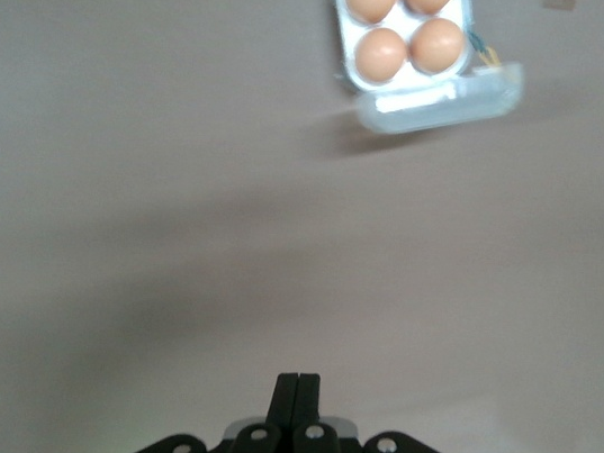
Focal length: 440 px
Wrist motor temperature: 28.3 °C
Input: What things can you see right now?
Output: I can see brown eggs in a clear container, a small brown patch at the top edge, a pale surface and my black gripper.
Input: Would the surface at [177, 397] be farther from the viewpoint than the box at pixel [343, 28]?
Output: yep
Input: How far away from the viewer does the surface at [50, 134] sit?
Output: 393 mm
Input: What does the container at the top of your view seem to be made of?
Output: It seems to be made of clear plastic.
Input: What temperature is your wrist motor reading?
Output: My wrist motor is reading 28.3 °C.
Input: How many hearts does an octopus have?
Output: Three hearts
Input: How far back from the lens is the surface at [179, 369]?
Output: 465 mm
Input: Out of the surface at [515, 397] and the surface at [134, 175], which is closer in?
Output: the surface at [134, 175]
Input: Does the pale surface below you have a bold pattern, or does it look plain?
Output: It looks plain, with only soft shadows and reflections on it.
